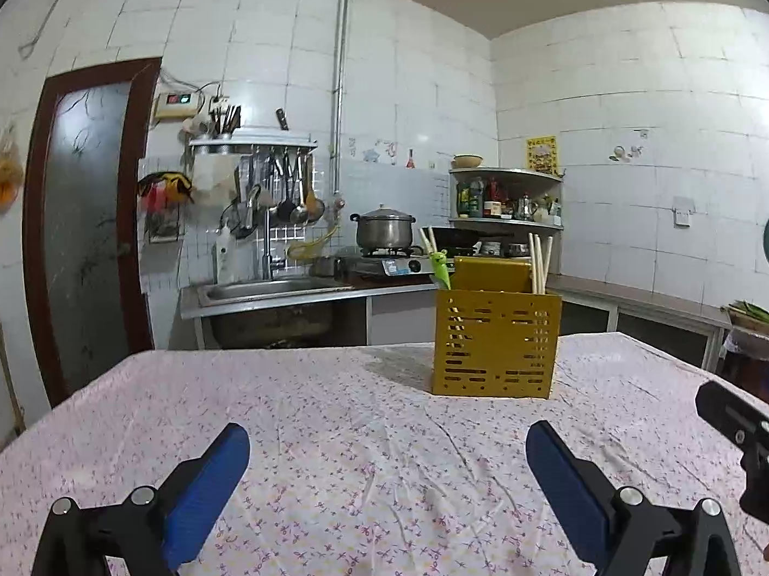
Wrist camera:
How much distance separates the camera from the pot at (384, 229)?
1.4 m
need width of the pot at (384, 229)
0.2 m
